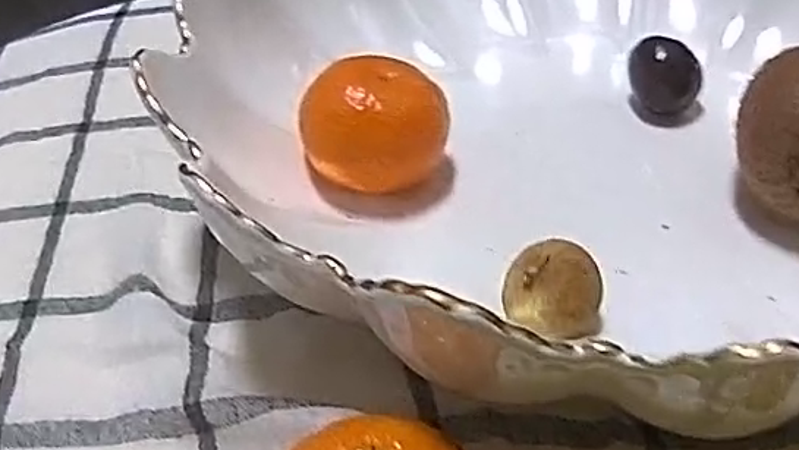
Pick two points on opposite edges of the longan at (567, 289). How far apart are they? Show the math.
Physical size: about 2.7 cm
Endpoints: (502, 289), (603, 289)
Apparent size = 603 - 502 = 101 px
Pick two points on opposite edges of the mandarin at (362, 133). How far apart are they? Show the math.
Physical size: about 4.7 cm
Endpoints: (296, 133), (449, 133)
Apparent size = 449 - 296 = 153 px
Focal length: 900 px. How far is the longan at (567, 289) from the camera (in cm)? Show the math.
Depth = focal length * physical size / apparent size = 900 * 2.7 / 101 = 24.1 cm
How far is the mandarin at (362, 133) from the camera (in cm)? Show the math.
Depth = focal length * physical size / apparent size = 900 * 4.7 / 153 = 27.6 cm
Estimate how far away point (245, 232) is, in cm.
19.2
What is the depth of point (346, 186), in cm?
27.6
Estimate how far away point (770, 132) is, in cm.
23.6
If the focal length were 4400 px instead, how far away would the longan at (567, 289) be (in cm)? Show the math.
Depth = focal length * physical size / apparent size = 4400 * 2.7 / 101 = 117.6 cm
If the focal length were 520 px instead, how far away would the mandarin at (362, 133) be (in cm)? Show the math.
Depth = focal length * physical size / apparent size = 520 * 4.7 / 153 = 16.0 cm
